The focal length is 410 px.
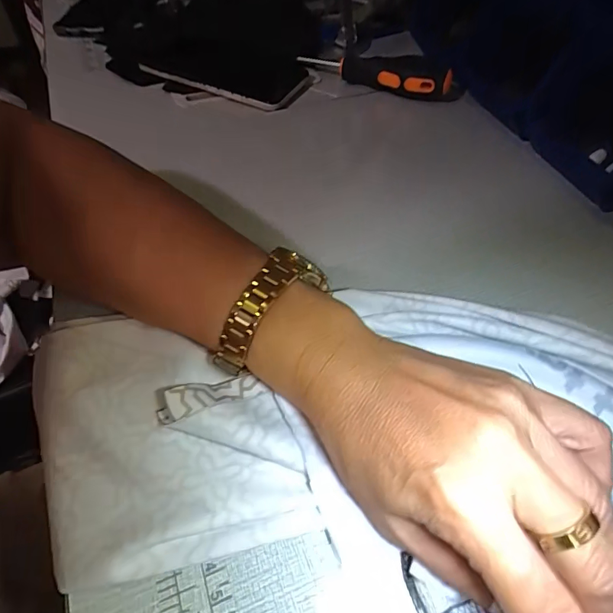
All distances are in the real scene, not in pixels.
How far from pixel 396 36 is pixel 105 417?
0.51 metres

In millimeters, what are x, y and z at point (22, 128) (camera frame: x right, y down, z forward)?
(-139, -87, 201)

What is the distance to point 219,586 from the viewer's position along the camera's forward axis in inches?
6.30

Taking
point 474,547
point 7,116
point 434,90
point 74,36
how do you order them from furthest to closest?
point 74,36 > point 434,90 > point 7,116 > point 474,547

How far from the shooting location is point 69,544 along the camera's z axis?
0.17 m

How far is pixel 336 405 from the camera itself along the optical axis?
16.7 cm

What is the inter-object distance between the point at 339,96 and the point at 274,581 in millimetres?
425

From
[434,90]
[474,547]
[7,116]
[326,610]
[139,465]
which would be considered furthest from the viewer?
[434,90]

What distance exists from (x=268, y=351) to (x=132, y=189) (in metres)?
0.12

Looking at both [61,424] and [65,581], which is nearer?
[65,581]

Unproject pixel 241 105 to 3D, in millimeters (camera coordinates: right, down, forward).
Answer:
(-62, -193, 394)

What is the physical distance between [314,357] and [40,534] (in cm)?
26.2

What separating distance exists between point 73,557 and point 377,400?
13.5 centimetres

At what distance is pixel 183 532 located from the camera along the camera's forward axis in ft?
0.53

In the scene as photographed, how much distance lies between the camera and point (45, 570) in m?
0.28

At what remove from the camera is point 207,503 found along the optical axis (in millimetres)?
165

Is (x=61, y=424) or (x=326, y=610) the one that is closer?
(x=326, y=610)

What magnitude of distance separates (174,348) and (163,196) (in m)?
0.08

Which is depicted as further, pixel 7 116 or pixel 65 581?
pixel 7 116

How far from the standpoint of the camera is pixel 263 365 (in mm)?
187

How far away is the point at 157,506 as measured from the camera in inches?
6.60

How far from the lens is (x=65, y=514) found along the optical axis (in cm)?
17.2

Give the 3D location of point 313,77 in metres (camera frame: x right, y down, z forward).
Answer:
(0.007, -0.228, 0.411)
